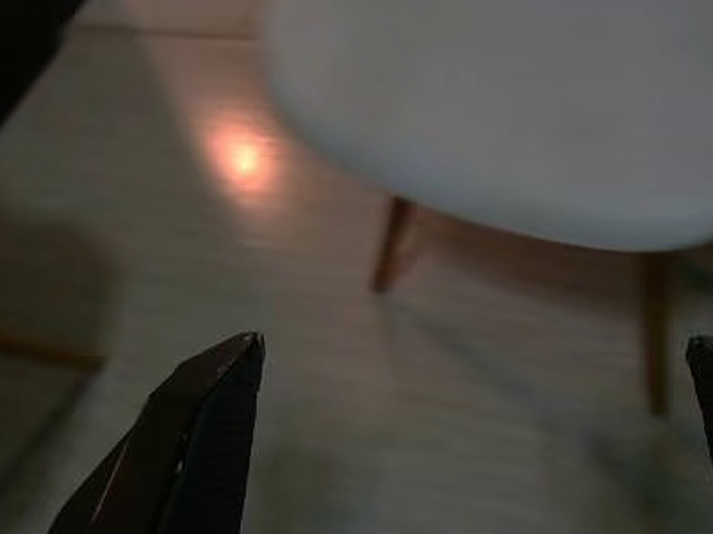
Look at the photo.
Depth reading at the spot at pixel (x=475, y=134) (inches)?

The camera is 18.8 inches from the spot at pixel (x=475, y=134).

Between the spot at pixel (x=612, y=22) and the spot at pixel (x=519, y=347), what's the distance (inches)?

The distance is about 16.8 inches.

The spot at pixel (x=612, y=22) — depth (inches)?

19.1 inches, roughly.

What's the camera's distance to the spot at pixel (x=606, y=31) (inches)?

Estimated at 19.0 inches.

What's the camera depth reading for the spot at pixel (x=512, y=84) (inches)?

The spot at pixel (x=512, y=84) sits about 19.2 inches away.

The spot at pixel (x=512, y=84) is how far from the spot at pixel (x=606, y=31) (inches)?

About 2.9 inches apart.

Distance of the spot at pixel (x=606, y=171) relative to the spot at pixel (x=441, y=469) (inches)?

Estimated: 18.5 inches.

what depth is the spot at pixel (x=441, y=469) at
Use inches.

Its depth is about 31.5 inches.

